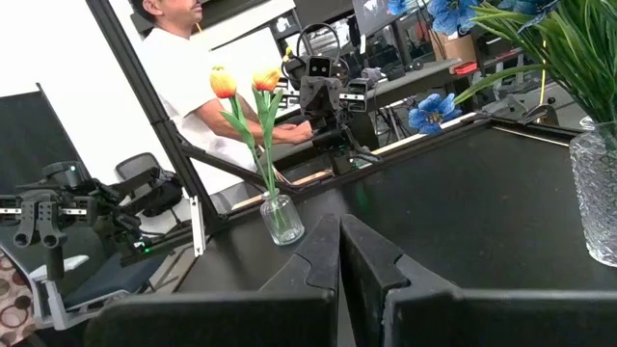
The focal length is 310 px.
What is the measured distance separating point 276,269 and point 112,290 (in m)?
1.522

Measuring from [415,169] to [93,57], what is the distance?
347.9 cm

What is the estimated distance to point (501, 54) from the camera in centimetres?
207.4

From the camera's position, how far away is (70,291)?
64.63 inches

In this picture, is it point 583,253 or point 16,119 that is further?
point 16,119

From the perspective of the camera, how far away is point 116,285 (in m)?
1.580

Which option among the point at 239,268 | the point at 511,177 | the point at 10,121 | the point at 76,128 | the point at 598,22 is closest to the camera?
the point at 598,22

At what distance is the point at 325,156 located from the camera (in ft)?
2.604

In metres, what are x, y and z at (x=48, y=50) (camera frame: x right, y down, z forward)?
(-2.181, -1.012, 2.538)

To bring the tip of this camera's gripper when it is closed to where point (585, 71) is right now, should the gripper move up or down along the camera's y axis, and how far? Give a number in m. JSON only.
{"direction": "up", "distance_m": 0.093}

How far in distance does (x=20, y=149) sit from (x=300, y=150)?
78.34 inches

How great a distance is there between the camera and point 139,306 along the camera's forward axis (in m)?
0.034

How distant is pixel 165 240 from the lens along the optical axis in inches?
32.50

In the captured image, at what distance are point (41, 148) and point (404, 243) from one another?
2.558m

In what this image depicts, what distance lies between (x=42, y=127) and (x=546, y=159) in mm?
2790

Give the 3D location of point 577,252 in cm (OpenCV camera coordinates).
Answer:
(26.2, 7.8, 30.8)

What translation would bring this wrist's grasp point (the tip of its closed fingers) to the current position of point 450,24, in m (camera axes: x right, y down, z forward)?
(0.083, -0.121, 0.104)

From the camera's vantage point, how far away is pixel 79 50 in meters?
2.846

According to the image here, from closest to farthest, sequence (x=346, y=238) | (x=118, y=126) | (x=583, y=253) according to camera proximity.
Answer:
1. (x=346, y=238)
2. (x=583, y=253)
3. (x=118, y=126)

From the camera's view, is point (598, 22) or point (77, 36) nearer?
point (598, 22)

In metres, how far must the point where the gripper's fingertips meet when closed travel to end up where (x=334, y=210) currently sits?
0.531

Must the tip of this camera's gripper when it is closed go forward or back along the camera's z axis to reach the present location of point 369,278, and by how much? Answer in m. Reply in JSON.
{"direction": "back", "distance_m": 0.039}

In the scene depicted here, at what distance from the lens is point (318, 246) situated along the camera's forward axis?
7.9 centimetres

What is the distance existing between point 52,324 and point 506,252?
6.906ft

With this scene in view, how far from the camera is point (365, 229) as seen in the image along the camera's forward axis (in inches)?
3.56

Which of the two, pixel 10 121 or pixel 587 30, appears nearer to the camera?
pixel 587 30

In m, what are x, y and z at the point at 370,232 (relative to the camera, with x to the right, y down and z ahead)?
(0.016, 0.016, 0.088)
